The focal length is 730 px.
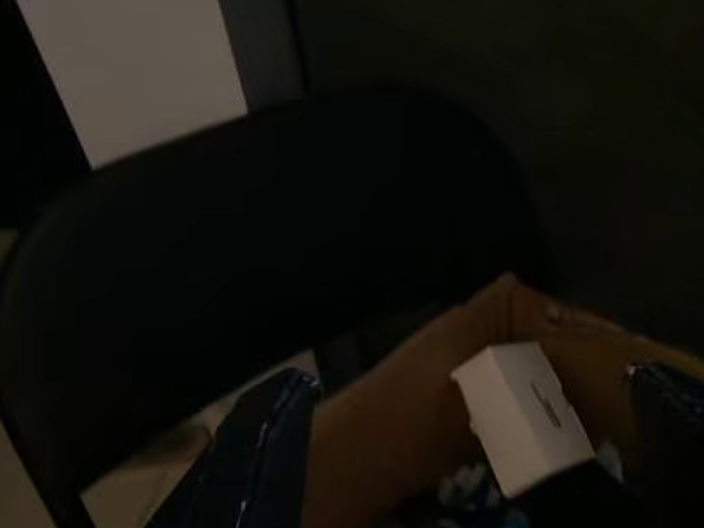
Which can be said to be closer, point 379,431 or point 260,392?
point 260,392

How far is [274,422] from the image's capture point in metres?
0.09

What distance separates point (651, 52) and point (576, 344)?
9.13 inches

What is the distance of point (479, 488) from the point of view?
20.91 inches

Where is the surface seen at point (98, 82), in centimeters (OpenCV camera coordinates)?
(-17.8, -12.8, 53.9)

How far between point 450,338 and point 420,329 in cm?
2.2

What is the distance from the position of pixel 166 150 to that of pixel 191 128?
58 mm

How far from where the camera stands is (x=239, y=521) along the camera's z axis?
0.07 metres

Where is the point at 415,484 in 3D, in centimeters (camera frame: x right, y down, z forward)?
(4.7, 16.1, 52.3)

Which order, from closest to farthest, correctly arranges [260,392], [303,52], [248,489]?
[248,489], [260,392], [303,52]

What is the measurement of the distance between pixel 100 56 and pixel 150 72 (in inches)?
1.40

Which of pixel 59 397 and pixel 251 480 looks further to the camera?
pixel 59 397

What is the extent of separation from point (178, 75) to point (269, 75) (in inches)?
2.68

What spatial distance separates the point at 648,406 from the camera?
10.4cm

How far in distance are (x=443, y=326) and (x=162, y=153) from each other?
0.716ft

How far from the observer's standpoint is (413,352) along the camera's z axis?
0.49 meters

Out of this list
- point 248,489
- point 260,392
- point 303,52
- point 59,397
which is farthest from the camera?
point 303,52

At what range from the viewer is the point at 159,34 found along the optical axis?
0.51 meters

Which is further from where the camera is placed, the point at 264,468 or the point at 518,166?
the point at 518,166

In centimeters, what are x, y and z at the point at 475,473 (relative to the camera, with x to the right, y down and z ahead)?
(9.4, 15.9, 53.8)

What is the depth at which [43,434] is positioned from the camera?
17.96 inches

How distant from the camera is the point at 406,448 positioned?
1.659 ft

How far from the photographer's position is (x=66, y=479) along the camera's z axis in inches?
18.16
